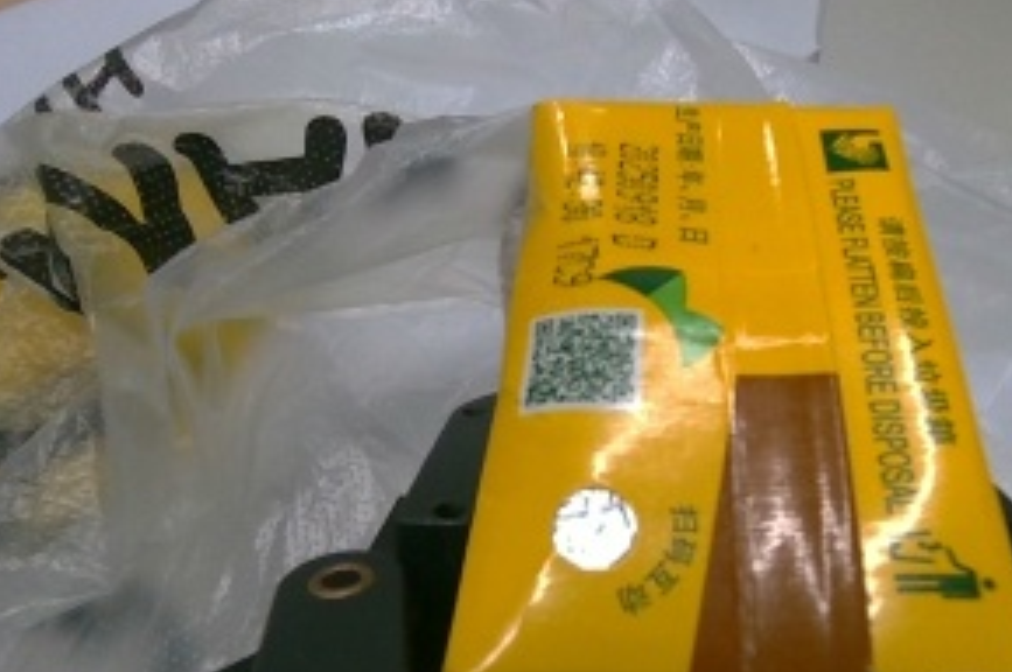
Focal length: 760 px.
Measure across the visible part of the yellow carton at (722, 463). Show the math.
Physical span ≈ 4.5 cm
Edges: (488, 459), (985, 468)
Span in pixels = √((985 − 488)² + (468 − 459)²) = 497 px
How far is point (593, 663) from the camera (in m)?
0.061
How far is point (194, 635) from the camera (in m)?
0.160
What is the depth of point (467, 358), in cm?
19.5
